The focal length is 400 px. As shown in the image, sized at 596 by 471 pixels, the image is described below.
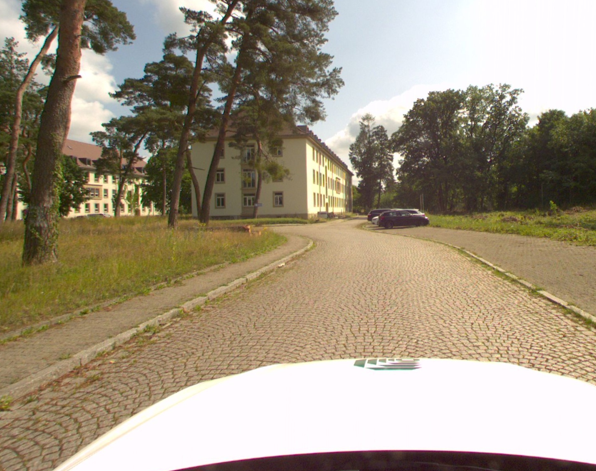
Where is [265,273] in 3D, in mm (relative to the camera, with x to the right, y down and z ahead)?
(-745, 965, 10953)

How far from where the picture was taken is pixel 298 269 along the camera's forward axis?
36.5 ft

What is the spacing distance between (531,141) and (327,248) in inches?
2665

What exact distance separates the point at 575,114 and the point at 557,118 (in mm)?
10925

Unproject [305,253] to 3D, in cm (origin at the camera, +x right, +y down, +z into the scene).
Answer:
(41, 65, 1567)

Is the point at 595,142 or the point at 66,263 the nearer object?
the point at 66,263

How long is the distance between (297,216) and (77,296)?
5097 centimetres

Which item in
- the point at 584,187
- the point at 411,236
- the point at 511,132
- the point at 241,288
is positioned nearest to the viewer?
the point at 241,288

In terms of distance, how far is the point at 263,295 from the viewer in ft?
25.5

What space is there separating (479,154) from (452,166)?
20.8 ft

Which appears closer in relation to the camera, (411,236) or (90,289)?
(90,289)

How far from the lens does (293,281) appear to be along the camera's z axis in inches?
362

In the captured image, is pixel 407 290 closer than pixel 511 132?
Yes

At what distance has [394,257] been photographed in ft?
40.8

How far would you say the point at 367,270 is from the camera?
390 inches

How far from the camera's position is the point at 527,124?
2623 inches

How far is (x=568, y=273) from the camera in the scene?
813cm

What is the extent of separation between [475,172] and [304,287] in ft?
205

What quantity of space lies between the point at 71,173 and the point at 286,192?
137ft

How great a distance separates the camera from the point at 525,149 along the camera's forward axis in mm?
68392

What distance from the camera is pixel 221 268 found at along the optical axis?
1148cm

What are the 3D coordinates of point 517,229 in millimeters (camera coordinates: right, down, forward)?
(11998, -240, 20230)

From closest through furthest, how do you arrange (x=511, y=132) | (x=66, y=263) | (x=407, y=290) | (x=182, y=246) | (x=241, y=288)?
(x=407, y=290)
(x=241, y=288)
(x=66, y=263)
(x=182, y=246)
(x=511, y=132)
